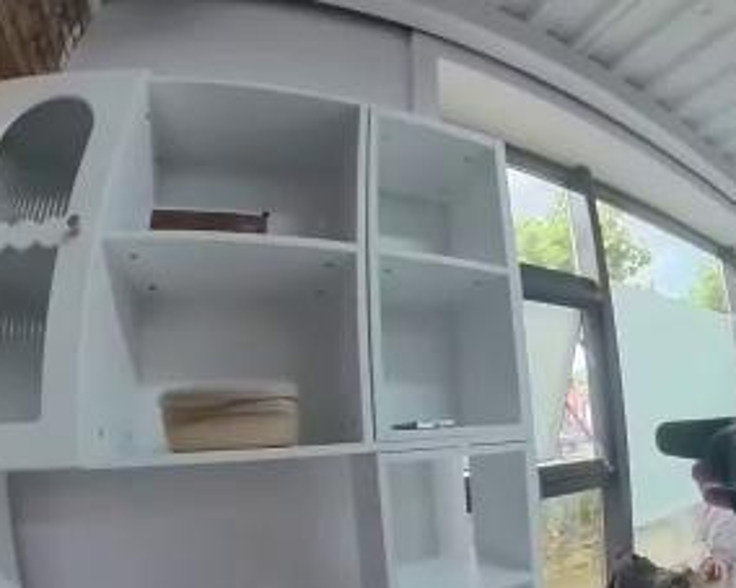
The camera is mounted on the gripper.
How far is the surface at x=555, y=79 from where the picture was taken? about 155.8 centimeters
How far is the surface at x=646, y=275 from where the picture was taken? about 198.7 centimeters
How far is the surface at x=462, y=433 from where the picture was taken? about 58.6 centimeters
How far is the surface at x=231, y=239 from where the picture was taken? about 61.9 centimeters
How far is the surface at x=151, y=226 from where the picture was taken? about 65.9 centimeters
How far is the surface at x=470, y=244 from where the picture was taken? about 88.9 centimeters
